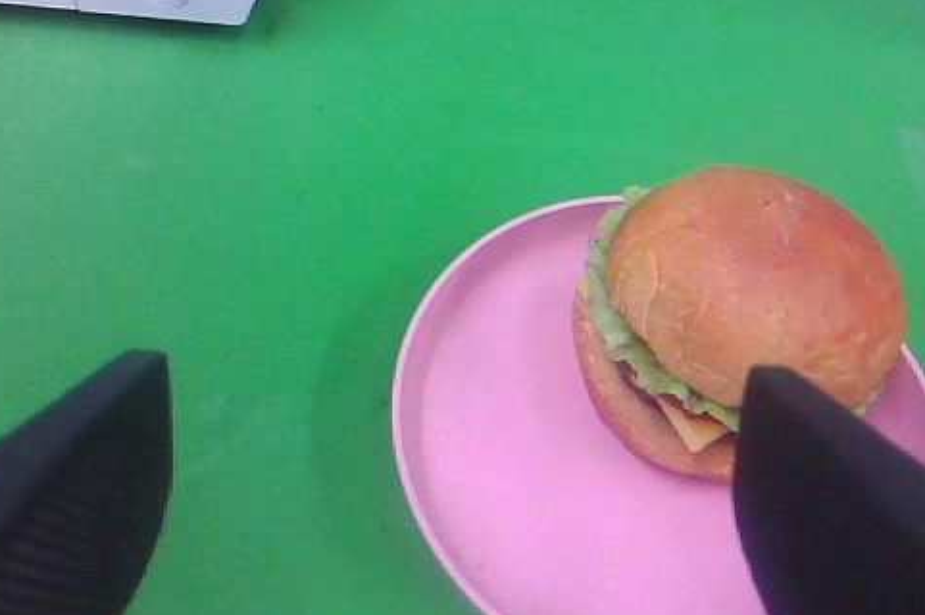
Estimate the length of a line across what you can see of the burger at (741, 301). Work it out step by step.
Actual size ≈ 12.0 cm
Opposite edges: (585, 384), (871, 234)
Size in the image = √((871 - 585)² + (384 - 234)²) = 323 px
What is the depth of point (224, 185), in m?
0.46
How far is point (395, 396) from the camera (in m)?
0.36
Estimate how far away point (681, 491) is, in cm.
36.9
